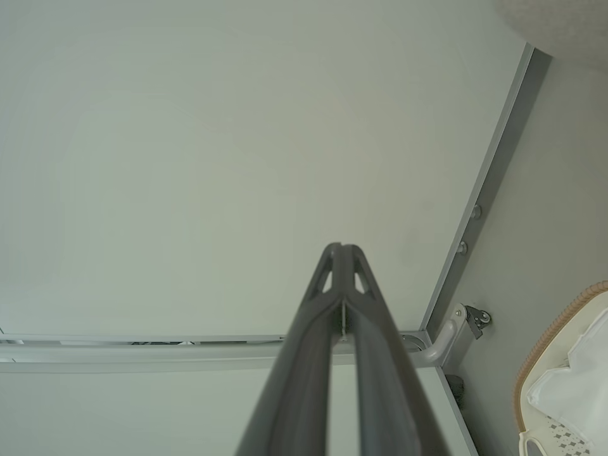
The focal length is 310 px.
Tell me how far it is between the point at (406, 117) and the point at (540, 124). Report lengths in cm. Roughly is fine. 27
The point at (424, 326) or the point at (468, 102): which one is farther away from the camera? point at (424, 326)
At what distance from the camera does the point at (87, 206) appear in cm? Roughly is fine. 65
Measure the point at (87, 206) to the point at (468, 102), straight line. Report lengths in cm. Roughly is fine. 78
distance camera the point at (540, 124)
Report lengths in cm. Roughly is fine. 57
